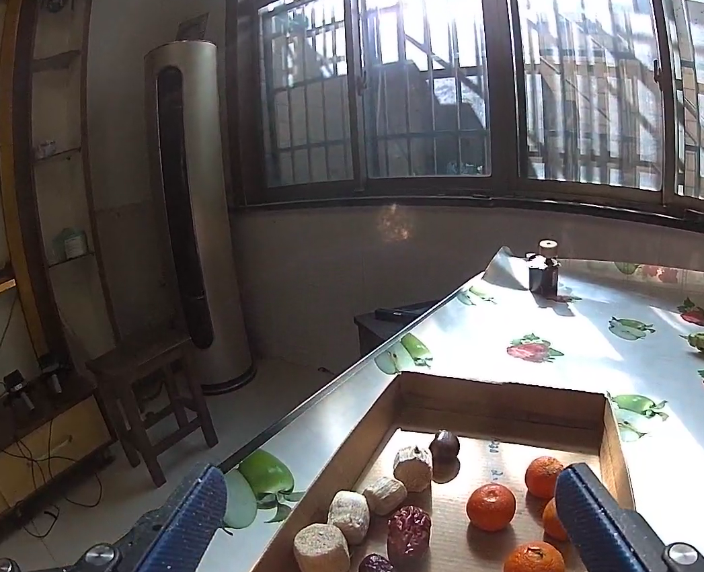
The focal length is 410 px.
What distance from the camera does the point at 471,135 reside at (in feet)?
5.05

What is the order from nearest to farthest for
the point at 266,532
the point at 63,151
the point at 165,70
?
the point at 266,532 < the point at 63,151 < the point at 165,70

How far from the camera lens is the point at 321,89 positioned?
185.3 centimetres

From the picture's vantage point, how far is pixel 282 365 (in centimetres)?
219.2

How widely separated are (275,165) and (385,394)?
199.2cm

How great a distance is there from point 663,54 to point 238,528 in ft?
5.55

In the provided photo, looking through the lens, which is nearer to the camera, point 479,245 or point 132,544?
point 132,544

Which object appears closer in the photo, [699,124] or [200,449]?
[699,124]

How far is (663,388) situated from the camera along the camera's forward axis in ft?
1.18

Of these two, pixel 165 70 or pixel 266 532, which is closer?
pixel 266 532

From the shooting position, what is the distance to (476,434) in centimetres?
33.4

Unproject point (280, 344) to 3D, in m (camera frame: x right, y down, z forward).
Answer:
(-0.381, 0.304, 2.164)

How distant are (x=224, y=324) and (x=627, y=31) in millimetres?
2154

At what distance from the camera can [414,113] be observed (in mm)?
1644

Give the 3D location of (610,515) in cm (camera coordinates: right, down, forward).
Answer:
(5.7, 4.9, 6.7)

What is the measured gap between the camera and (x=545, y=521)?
0.21m

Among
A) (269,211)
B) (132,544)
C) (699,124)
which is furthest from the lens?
(269,211)

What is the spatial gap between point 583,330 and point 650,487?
1.087 ft

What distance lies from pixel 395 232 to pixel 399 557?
1.50 metres

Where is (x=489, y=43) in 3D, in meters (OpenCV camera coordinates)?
(0.495, -0.966, 1.347)

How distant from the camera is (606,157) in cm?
124.9

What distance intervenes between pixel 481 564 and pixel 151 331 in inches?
73.15

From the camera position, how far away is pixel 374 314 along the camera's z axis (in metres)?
1.45
